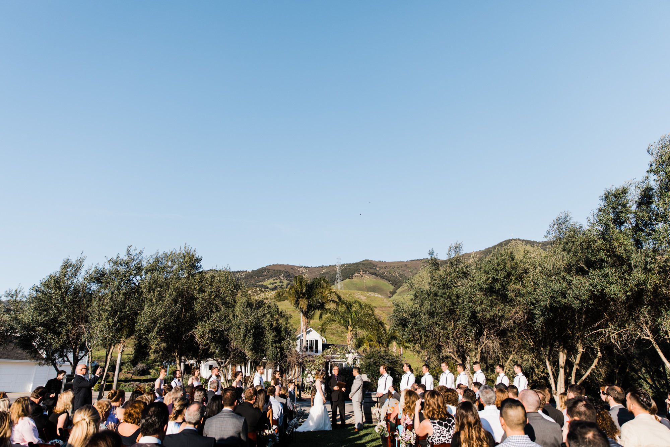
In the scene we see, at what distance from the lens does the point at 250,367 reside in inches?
1847

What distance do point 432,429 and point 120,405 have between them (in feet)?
17.8

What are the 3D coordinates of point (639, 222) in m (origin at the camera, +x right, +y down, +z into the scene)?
(11.80, -0.04, 15.08)

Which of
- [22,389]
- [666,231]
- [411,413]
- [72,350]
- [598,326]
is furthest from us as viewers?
[22,389]

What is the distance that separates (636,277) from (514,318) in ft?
25.3

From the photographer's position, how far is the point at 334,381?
13.2 metres

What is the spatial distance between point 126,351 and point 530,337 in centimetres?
5449

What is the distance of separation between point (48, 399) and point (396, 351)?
170 feet

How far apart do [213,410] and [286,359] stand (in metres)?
31.0

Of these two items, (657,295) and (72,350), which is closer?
(657,295)

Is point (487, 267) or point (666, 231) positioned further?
point (487, 267)

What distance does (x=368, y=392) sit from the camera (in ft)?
81.9

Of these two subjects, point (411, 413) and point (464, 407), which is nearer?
point (464, 407)

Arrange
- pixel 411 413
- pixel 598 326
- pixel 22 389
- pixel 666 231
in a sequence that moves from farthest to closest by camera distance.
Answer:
pixel 22 389
pixel 598 326
pixel 666 231
pixel 411 413

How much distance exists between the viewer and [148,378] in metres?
40.8

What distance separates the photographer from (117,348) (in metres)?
34.2

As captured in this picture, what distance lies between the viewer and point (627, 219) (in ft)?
50.5

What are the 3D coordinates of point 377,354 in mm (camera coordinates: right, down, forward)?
(3710, 11437, 34094)

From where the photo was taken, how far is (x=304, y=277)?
36.2 m

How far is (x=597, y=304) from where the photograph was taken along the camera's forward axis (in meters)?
17.6

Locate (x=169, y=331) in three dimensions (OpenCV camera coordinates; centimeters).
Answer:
(-1083, 707, 2552)

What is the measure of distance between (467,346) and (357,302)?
1883 cm

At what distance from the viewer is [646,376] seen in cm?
2403
